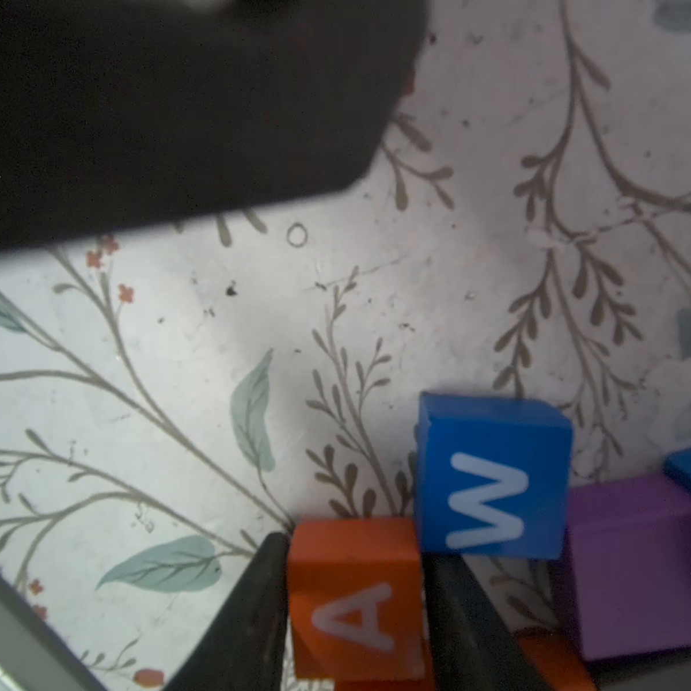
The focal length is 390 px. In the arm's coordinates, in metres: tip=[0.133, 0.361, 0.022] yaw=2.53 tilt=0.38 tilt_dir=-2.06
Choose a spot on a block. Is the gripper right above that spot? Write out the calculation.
Block: pixel (494, 444)
Going straight down, the gripper lands at: (359, 562)
Offset right in the image ~ 0.028 m
Offset up in the image ~ 0.031 m
Image right, in the arm's axes = (cos(yaw), sin(yaw)) = (cos(2.53), sin(2.53)) = (-0.819, 0.574)
Image up, in the arm's axes = (-sin(yaw), cos(yaw)) = (-0.574, -0.819)
Move = offset right * image right + offset up * image up = 0.028 * (-0.819, 0.574) + 0.031 * (-0.574, -0.819) = (-0.041, -0.009) m
Target = tip + move = (0.133, 0.361) + (-0.041, -0.009) = (0.092, 0.352) m
Length of the move = sqrt((-0.041)**2 + (-0.009)**2) = 0.042 m
Lined up (within 0.02 m)? 0.042 >= 0.02, so no
